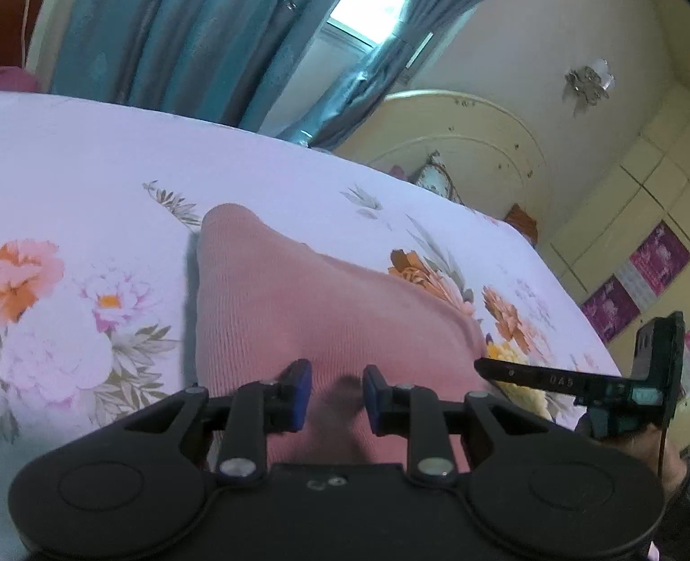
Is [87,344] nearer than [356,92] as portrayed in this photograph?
Yes

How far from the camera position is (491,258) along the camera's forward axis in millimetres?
533

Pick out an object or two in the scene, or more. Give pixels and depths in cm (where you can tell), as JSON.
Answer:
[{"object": "cream arched headboard", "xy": [471, 152], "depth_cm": 149.0}, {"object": "bright window", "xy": [358, 21]}]

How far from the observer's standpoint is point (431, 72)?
3.941 feet

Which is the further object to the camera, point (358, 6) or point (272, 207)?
point (358, 6)

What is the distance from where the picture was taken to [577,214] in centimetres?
213.3

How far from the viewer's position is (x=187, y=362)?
147mm

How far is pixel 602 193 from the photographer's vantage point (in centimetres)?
195.4

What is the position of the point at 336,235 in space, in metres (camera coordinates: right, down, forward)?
(-0.007, -0.041, 0.305)

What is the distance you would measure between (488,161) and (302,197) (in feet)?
5.15

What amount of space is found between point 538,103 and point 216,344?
1927 mm

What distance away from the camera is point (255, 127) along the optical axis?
3.458ft

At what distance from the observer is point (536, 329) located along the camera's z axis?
0.44 meters

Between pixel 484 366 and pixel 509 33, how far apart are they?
62.34 inches

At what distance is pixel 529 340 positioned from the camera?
1.317 ft

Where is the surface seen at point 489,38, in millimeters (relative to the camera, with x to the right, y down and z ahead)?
(644, -1083, 1088)

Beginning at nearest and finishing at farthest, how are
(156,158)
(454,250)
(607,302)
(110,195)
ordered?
1. (110,195)
2. (156,158)
3. (454,250)
4. (607,302)

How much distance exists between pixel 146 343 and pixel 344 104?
1185mm
